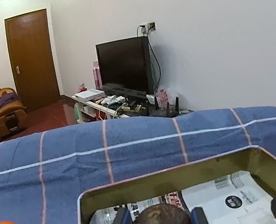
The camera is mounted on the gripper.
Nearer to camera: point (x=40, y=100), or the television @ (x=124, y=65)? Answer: the television @ (x=124, y=65)
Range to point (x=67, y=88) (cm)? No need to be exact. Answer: about 391 centimetres
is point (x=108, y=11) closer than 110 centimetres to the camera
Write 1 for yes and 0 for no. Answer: 0
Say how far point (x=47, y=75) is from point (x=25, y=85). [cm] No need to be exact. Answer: about 52 centimetres
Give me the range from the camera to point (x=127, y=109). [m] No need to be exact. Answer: about 1.49 metres
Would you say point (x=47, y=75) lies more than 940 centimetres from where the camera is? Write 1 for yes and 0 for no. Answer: 0
